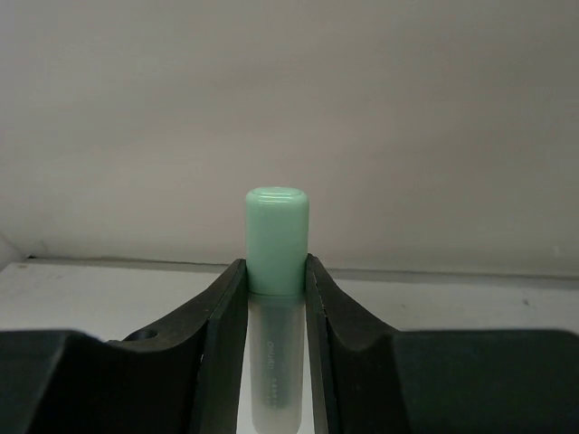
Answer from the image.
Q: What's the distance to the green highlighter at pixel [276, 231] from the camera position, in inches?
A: 5.4 in.
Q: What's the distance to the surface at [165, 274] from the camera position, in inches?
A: 23.9 in.
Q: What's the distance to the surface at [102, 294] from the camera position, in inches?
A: 24.2 in.
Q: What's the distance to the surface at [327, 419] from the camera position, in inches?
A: 2.7 in.
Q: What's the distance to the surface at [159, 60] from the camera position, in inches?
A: 14.6 in.
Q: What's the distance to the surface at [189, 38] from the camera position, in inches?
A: 13.6 in.
